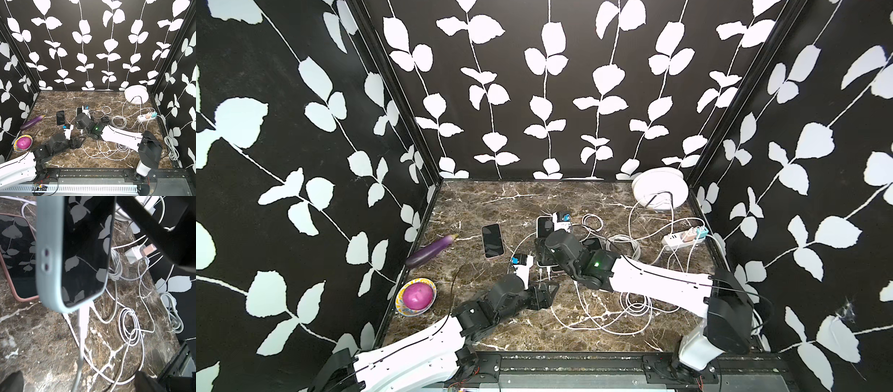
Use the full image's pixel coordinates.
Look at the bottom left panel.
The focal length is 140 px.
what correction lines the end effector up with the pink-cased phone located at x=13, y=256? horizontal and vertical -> 10.7 centimetres to the left, 4.7 centimetres up
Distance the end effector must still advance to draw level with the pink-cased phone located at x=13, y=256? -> approx. 17.1 centimetres
